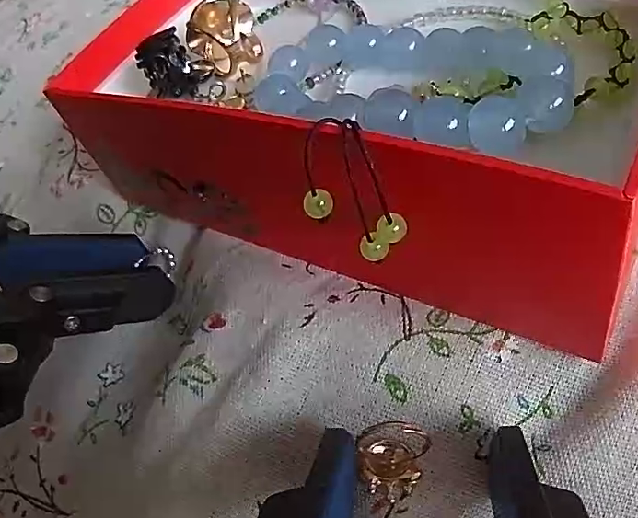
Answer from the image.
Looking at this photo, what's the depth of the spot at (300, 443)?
Approximately 12.6 centimeters.

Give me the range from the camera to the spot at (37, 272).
Its depth is about 15.4 centimeters.

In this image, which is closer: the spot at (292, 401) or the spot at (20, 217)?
Should be the spot at (292, 401).

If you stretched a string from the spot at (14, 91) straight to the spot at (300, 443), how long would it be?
They're about 30.0 centimeters apart.

